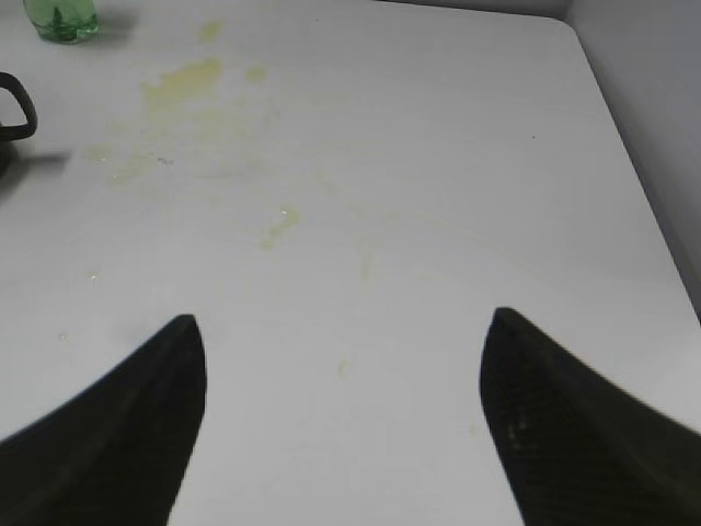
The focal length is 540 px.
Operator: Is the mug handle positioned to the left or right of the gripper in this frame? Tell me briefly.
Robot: From the hand's current position, the mug handle is to the left.
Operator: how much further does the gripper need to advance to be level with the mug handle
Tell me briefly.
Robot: The gripper's remaining advance to be level with the mug handle is 30.1 centimetres.
